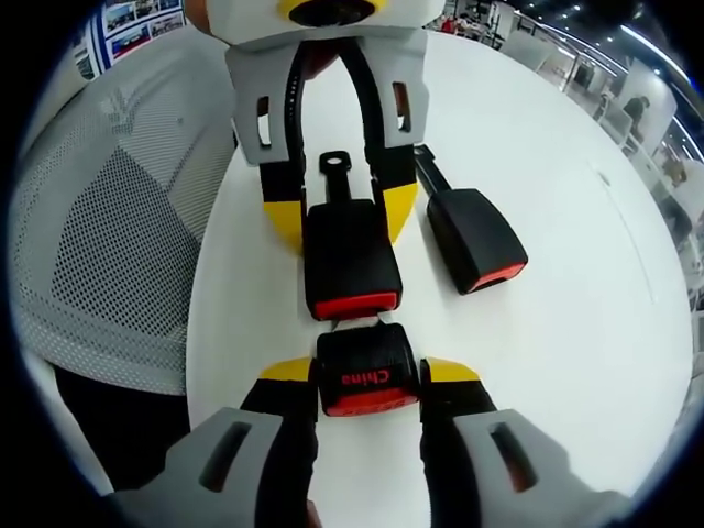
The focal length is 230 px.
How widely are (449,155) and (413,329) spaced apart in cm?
18.0

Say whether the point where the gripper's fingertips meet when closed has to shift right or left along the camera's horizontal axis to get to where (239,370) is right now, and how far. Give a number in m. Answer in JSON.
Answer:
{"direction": "left", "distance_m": 0.078}

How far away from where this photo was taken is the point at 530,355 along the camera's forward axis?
126 mm

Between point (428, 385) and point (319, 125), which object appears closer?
point (428, 385)

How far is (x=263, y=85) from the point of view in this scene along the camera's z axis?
0.073m

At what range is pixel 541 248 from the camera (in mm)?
169

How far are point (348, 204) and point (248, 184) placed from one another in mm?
112

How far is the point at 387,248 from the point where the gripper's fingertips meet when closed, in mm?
71

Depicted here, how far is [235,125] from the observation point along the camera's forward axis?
3.30 inches

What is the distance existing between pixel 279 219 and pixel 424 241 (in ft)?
0.332

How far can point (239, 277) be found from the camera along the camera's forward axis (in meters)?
0.149

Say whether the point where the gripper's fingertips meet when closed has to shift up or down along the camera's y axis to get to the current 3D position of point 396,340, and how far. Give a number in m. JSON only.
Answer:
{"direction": "up", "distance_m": 0.022}

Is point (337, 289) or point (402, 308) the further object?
point (402, 308)

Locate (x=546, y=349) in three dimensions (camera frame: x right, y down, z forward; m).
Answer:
(0.145, 0.067, 0.127)

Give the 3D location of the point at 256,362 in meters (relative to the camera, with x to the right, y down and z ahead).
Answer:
(-0.062, 0.061, 0.123)

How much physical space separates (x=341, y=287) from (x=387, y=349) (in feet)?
0.128

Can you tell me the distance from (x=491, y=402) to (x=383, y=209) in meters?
0.114

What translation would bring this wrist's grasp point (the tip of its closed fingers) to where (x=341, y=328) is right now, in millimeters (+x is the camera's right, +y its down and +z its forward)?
(-14, -25, 2)

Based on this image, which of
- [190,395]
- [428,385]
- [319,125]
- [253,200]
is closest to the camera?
[428,385]

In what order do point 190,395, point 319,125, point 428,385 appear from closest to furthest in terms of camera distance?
point 428,385
point 190,395
point 319,125

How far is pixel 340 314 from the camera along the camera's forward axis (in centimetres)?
12.1

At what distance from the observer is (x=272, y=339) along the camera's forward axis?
13.1cm

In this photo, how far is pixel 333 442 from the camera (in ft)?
0.340

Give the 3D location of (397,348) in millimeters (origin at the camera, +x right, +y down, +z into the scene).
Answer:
(20, 43, 111)

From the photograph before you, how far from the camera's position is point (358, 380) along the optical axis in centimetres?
10.0

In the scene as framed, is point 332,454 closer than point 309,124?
Yes

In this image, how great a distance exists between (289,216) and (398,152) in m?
0.068
